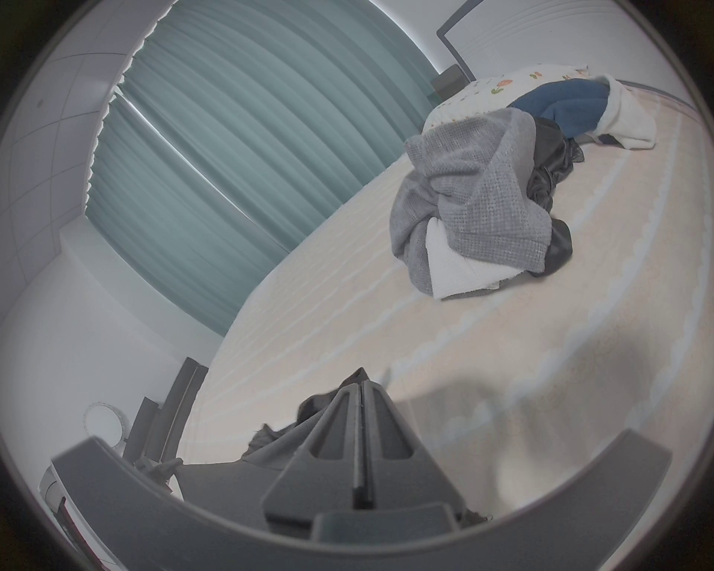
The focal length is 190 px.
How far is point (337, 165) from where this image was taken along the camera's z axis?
1.183 m

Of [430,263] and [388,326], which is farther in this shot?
[388,326]

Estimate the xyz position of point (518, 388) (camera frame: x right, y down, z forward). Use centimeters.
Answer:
(11.7, 7.4, 10.3)

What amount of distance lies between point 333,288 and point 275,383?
0.228 meters

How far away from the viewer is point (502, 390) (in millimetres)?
111

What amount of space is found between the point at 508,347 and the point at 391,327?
13.2cm

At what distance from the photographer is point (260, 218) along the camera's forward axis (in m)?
1.367

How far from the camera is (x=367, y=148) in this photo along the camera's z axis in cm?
112.3

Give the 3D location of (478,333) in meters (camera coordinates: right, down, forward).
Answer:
(0.109, 0.043, 0.152)

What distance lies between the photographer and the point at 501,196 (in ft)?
0.370

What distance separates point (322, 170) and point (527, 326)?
1400 millimetres

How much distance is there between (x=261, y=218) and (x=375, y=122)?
1.074 m

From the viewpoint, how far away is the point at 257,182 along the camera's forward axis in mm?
1200

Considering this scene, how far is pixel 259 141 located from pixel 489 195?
148.7cm

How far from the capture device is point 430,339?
18.5 cm

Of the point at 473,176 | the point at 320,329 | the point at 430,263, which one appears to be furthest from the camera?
the point at 320,329

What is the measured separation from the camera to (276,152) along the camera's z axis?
42.97 inches

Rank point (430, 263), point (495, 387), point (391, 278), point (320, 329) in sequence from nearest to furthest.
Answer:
1. point (495, 387)
2. point (430, 263)
3. point (391, 278)
4. point (320, 329)

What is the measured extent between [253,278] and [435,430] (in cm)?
191.4

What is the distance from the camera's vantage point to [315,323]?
37.5 centimetres

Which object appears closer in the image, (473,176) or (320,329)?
(473,176)

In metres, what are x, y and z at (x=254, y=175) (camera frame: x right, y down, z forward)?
(-0.729, -0.789, 1.165)

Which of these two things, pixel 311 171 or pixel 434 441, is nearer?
pixel 434 441
